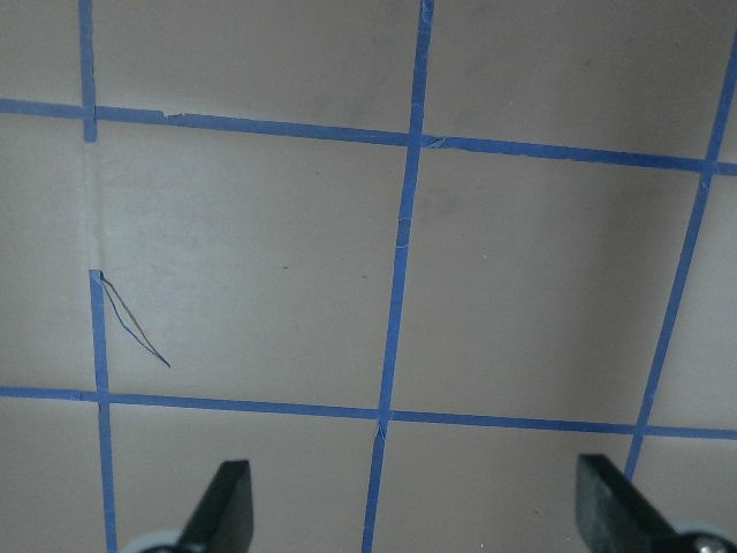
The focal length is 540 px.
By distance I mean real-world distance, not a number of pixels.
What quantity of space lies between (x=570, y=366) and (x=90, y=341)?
16.33 inches

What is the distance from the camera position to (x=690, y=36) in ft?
1.312

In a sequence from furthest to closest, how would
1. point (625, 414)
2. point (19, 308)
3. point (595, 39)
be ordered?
1. point (625, 414)
2. point (19, 308)
3. point (595, 39)

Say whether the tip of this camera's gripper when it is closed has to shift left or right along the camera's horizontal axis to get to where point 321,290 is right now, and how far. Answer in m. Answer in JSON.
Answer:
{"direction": "left", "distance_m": 0.053}

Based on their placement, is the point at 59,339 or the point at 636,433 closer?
the point at 59,339

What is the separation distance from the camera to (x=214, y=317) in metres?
0.450

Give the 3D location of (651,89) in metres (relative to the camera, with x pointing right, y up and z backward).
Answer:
(0.215, 0.144, -0.410)

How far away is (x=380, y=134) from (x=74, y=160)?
23.6cm

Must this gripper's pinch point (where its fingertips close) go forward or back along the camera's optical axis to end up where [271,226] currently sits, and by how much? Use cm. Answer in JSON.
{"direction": "forward", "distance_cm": 27.0}

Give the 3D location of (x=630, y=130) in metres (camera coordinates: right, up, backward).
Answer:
(0.203, 0.114, -0.419)

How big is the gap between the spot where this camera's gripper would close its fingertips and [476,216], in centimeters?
30.3

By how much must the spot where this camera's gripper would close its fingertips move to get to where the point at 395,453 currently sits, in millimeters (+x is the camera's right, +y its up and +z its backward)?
(11, -105, -333)

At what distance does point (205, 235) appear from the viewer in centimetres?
43.0

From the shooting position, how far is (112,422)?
47.4 cm

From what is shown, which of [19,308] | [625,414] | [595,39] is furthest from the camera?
[625,414]

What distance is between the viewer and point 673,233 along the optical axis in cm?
44.3

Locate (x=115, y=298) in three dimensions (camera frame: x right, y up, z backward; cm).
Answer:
(-21.1, -1.8, -44.2)

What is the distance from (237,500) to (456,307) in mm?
342

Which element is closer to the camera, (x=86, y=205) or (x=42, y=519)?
(x=86, y=205)

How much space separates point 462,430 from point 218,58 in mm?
371

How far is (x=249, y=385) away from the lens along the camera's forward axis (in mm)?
469

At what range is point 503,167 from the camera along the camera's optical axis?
423 mm

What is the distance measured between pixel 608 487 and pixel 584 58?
0.365 m

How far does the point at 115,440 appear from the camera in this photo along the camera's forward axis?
0.479 meters

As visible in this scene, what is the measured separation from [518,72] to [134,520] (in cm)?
51.9

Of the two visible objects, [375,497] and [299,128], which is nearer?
[299,128]

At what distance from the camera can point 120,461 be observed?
48.6cm
